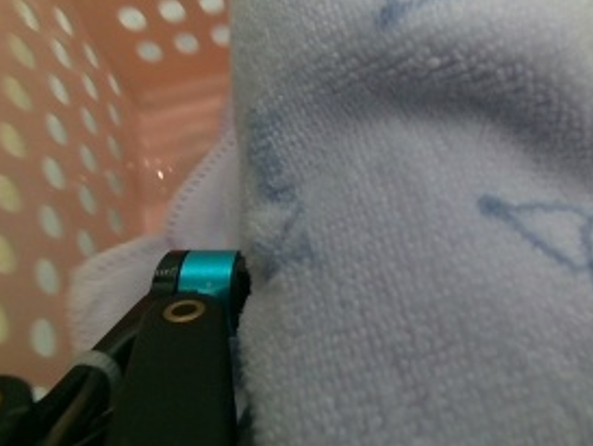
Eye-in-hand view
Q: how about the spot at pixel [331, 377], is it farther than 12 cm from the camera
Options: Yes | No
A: No
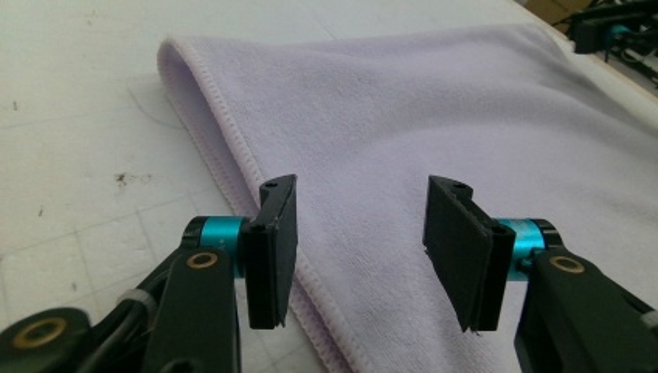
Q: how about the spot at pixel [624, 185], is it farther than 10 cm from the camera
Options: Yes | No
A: Yes
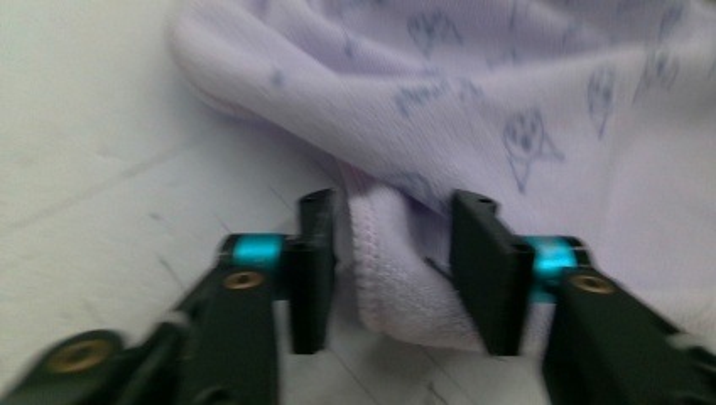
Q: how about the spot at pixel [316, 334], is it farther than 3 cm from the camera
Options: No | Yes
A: Yes
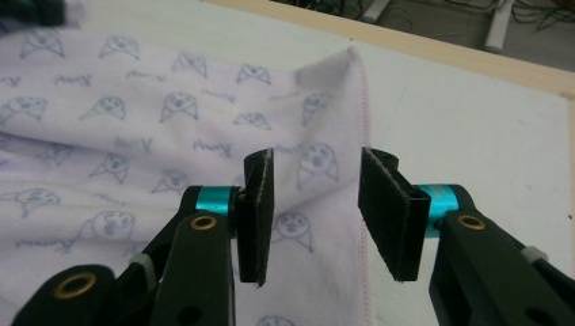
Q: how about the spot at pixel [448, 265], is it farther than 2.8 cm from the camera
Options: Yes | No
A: Yes
